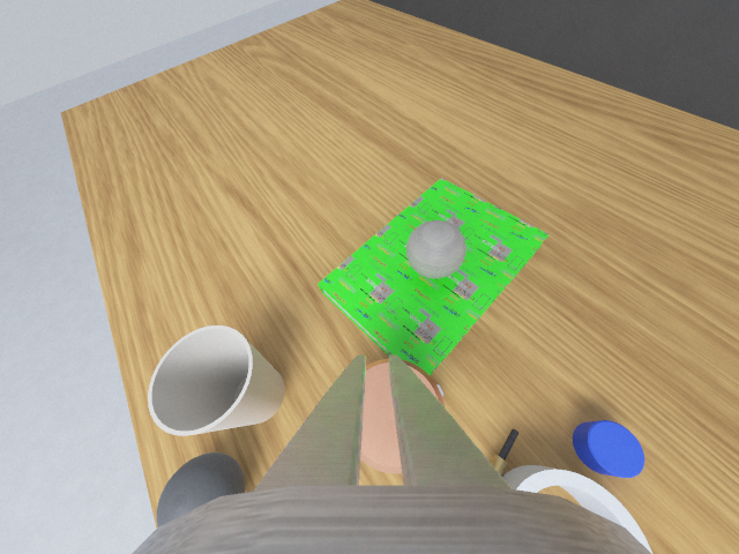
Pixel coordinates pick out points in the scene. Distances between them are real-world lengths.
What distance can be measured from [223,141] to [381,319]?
528 millimetres

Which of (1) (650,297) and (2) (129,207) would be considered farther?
(2) (129,207)

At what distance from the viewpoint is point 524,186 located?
43.5 centimetres

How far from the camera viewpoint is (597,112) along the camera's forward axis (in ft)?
1.660

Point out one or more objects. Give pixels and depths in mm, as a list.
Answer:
- ball (435,249): 290 mm
- book (418,301): 328 mm
- cup (213,383): 287 mm
- cylinder (609,448): 239 mm

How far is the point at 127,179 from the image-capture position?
21.69 inches

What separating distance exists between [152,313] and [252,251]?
0.511 feet

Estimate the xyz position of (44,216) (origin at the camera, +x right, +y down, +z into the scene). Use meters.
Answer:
(-2.107, -0.393, 1.818)

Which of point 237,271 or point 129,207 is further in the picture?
point 129,207

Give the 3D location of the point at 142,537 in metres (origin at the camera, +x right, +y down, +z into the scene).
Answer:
(-0.747, 0.857, 0.923)

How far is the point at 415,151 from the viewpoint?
503mm

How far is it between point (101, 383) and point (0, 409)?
43.0 cm

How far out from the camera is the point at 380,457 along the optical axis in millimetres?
183

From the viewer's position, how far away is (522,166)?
457 mm

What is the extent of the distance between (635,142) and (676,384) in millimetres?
394

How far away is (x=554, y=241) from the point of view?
1.245 feet

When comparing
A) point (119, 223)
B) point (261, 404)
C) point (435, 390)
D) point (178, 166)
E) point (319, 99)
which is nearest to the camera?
point (435, 390)

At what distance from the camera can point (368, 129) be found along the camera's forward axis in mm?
551
